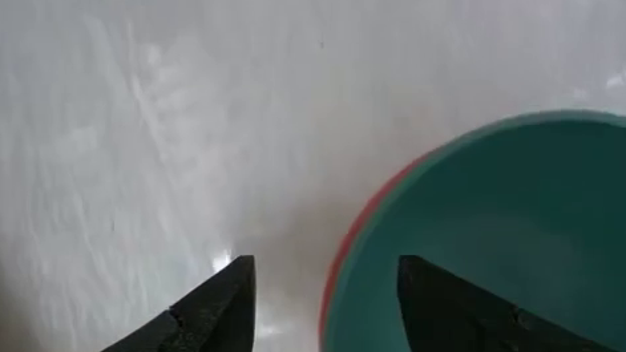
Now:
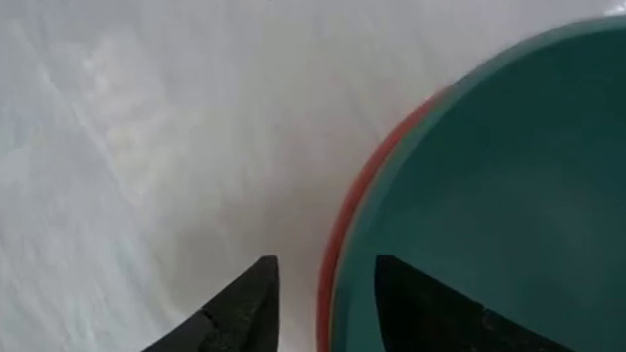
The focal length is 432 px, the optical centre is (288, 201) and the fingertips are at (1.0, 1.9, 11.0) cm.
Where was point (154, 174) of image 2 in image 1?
[205, 169]
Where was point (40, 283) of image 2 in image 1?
[109, 250]
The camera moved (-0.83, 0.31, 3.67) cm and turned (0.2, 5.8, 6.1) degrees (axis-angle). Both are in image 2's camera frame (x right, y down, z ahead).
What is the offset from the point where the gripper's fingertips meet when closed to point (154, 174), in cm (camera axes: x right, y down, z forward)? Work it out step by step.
Match in image 1: (205, 169)
Lens distortion: small
With the camera's turn undone = (205, 169) rotated by (-0.2, -5.8, -6.1) degrees = (156, 181)
Parallax in y = 181 - 174 = 7 px, too small to triangulate
Estimated depth: about 19.6 cm
Right of the camera = (x - centre x) * depth / focal length = (154 - 288) * 19.6 / 432 = -6.1 cm
Down from the camera = (y - centre y) * depth / focal length = (174 - 201) * 19.6 / 432 = -1.2 cm
From the fingertips = (right, down, depth) - fingertips = (-6.1, -1.2, 19.6) - (1.0, 1.9, 11.0) = (-7.1, -3.1, 8.6) cm
Would closing now pinch that exact spot? no
